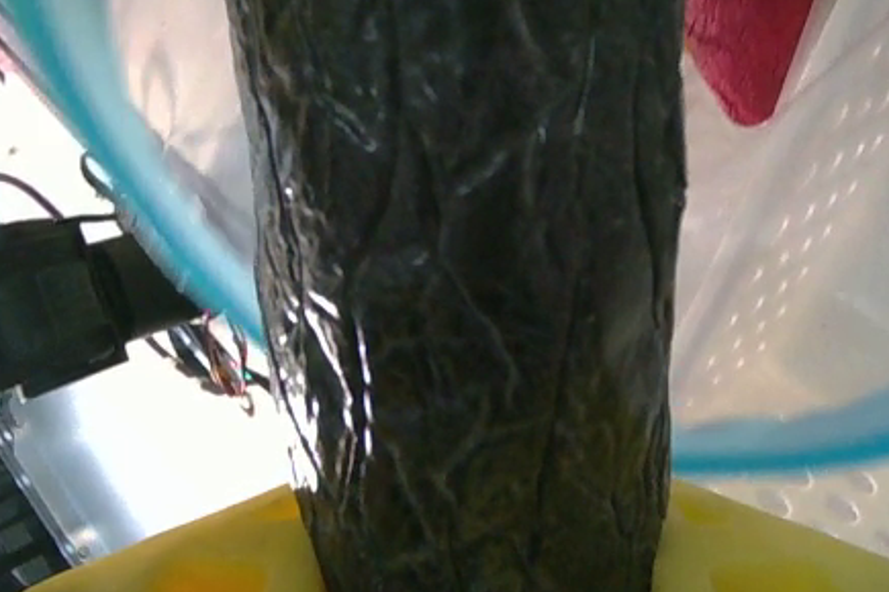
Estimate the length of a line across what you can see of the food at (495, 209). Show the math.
True size ≈ 3.3 cm
Edge pixels: (258, 209), (681, 209)
Size in the image = 681 - 258 = 423 px
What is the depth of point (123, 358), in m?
0.427
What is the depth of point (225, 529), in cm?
7.5
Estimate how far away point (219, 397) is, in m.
0.541
